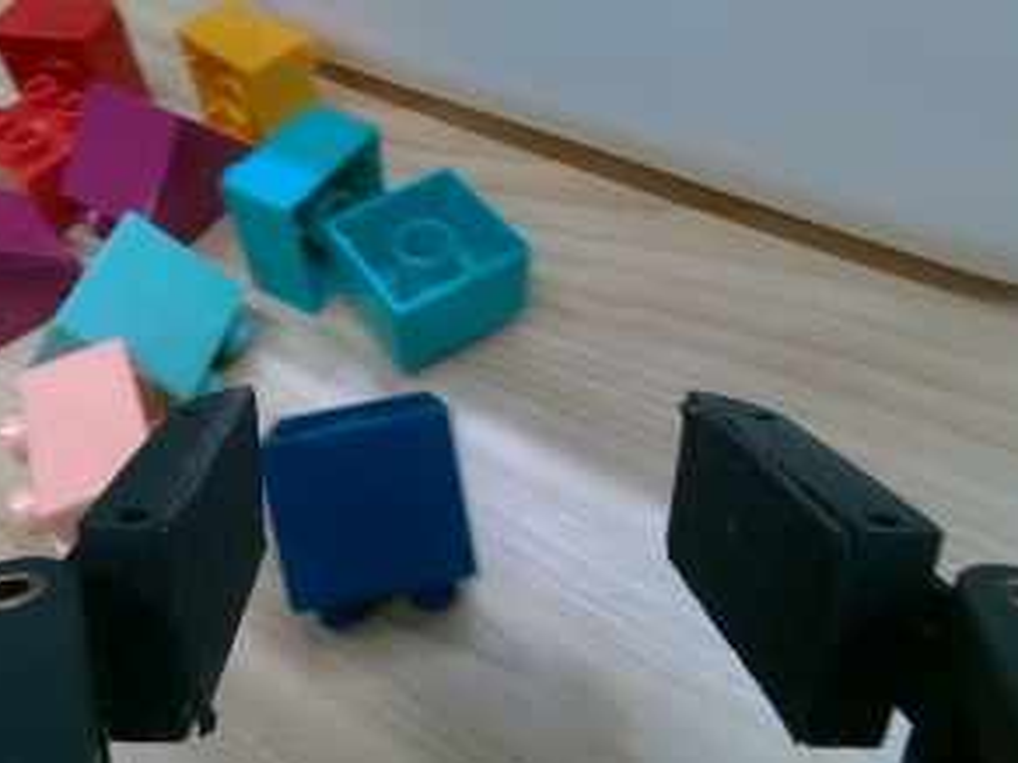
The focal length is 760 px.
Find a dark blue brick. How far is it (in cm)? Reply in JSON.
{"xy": [365, 502], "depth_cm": 12.3}
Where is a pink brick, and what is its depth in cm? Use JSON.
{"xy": [82, 421], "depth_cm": 12.4}
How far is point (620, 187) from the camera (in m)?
0.19
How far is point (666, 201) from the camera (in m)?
0.19
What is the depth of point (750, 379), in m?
0.16
